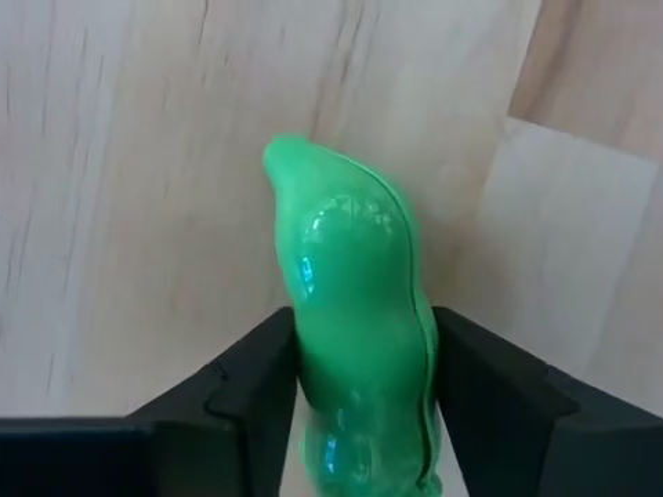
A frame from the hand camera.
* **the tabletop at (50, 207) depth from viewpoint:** 9.9 centimetres
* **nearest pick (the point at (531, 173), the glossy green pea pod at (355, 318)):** the glossy green pea pod at (355, 318)
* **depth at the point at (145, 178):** 10.0 centimetres
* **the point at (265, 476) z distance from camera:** 7.2 centimetres
